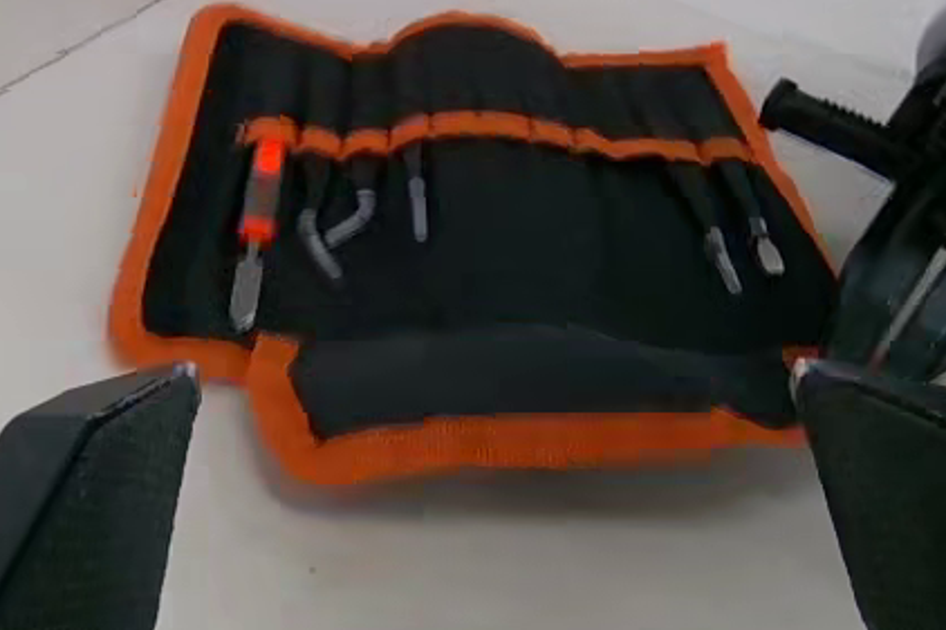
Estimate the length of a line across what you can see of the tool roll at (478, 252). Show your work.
Actual span ~ 19.3 cm
Edge pixels: (131, 242), (828, 263)
Apparent span = sqrt((828 - 131)**2 + (263 - 242)**2) = 697 px
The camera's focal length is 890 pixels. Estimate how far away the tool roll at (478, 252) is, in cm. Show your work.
Depth = focal length * actual span / apparent span = 890 * 19.3 / 697 = 24.6 cm
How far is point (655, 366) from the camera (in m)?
0.189
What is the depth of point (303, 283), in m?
0.228
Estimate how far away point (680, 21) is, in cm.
35.9
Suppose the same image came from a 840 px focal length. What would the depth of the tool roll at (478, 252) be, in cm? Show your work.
Depth = focal length * actual span / apparent span = 840 * 19.3 / 697 = 23.3 cm
